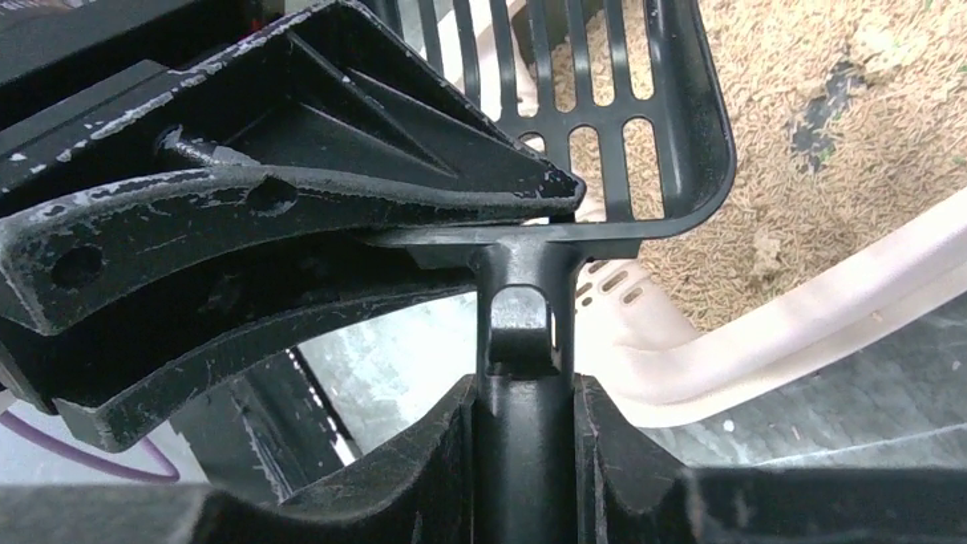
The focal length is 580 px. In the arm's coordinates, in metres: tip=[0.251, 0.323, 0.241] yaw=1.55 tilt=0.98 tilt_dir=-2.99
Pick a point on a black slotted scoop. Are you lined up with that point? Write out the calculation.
Black slotted scoop: pixel (682, 109)
Spot straight below the gripper: (531, 387)
Offset right in the image ~ 0.038 m
Offset up in the image ~ 0.079 m
Image right, in the arm's axes = (cos(yaw), sin(yaw)) = (cos(1.55), sin(1.55)) = (0.021, 1.000)
Image up, in the arm's axes = (-sin(yaw), cos(yaw)) = (-1.000, 0.021)
Move = offset right * image right + offset up * image up = 0.038 * (0.021, 1.000) + 0.079 * (-1.000, 0.021) = (-0.078, 0.040) m
Goal = tip + move = (0.251, 0.323) + (-0.078, 0.040) = (0.173, 0.363) m
Length of the move = sqrt((-0.078)**2 + 0.040**2) = 0.088 m
Lined up (within 0.02 m)? 0.088 >= 0.02, so no
